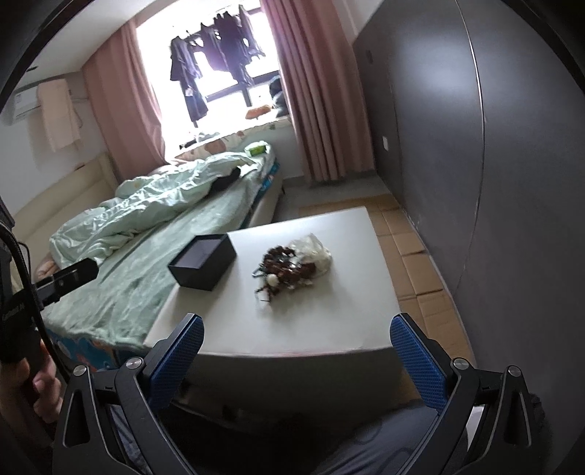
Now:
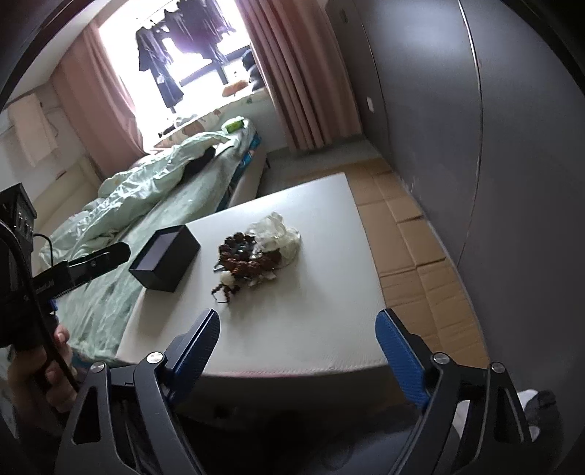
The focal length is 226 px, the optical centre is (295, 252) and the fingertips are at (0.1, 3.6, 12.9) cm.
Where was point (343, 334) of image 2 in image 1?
[369, 326]
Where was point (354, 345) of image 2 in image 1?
[378, 335]
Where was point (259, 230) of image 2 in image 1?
[299, 245]
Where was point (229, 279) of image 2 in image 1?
[275, 281]
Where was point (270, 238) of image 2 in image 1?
[307, 253]
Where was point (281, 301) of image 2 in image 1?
[318, 302]
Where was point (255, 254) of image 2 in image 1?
[295, 264]
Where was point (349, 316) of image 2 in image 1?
[373, 314]
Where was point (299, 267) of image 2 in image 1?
[331, 278]
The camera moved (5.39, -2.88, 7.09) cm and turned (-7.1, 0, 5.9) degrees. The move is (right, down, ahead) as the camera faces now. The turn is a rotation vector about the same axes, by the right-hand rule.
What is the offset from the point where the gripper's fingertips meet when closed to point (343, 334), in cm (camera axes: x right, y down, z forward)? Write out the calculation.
Same point in image 1: (369, 326)
Lens distortion: small
Without the rotation = (369, 326) rotated by (7.1, 0, -5.9) degrees = (372, 288)
Disparity in y = 288 - 334 = -46 px
Pixels from centre = 288 - 252 = 36 px
Depth = (focal length × move down - pixels from centre × move ahead) / disparity = (226 × (-2.88) - 36 × 7.09) / (-46) = (-650.88 - 255.24) / (-46) = -906.12 / (-46) = 19.7 cm
Right of the camera ≈ 4.5 cm
Down from the camera ≈ 7.7 cm
Offset = (right, down, depth) - fingertips = (4.5, 7.7, 19.7) - (0.1, 3.6, 12.9) = (4.4, 4.1, 6.8) cm
Between the fingers? no
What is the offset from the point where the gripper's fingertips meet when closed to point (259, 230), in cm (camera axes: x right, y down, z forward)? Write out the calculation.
Same point in image 1: (299, 245)
Lens distortion: small
Without the rotation = (299, 245) rotated by (7.1, 0, -5.9) degrees = (297, 216)
Disparity in x = 297 - 259 = 38 px
Pixels from centre = 297 - 295 = 2 px
Depth = (focal length × move right - pixels from centre × move ahead) / disparity = (226 × 5.39 - 2 × 7.09) / 38 = (1218.14 - 14.18) / 38 = 1203.96 / 38 = 31.7 cm
Right of the camera = (x - centre x) × depth / focal length = (259 - 295) × 31.7 / 226 = -5.0 cm
Down from the camera = (y - centre y) × depth / focal length = (230 - 252) × 31.7 / 226 = -3.1 cm
Offset = (right, down, depth) - fingertips = (-5.0, -3.1, 31.7) - (0.1, 3.6, 12.9) = (-5.1, -6.7, 18.8) cm
Between the fingers? no
